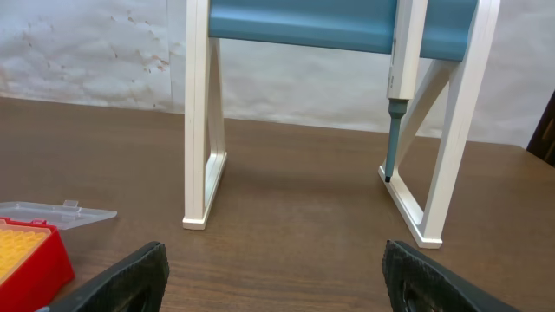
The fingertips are 17.7 cm off the table.
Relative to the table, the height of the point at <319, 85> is 8.9 cm.
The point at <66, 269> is 1.6 cm above the table.
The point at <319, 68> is 12.4 cm above the table.
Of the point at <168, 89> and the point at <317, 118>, the point at <168, 89> is higher.
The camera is 25.3 cm above the table.
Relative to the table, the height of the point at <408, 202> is 1.8 cm.
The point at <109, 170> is 0.0 cm above the table.
